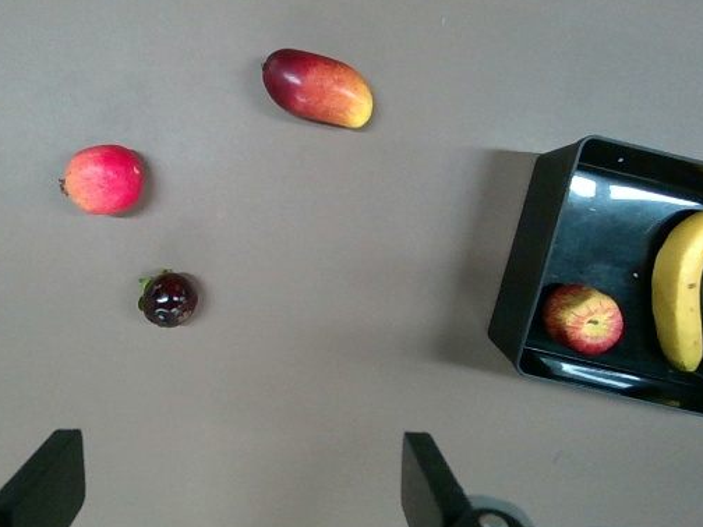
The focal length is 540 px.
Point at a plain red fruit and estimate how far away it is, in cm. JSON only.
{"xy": [102, 176], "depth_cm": 54.2}
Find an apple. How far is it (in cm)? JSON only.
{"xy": [583, 318], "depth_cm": 56.2}
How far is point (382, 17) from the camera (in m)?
0.587
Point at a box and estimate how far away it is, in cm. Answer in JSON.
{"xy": [604, 201], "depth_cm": 61.1}
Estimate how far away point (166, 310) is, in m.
0.579
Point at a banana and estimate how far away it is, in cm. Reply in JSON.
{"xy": [682, 257], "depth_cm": 57.4}
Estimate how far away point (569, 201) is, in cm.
61.1
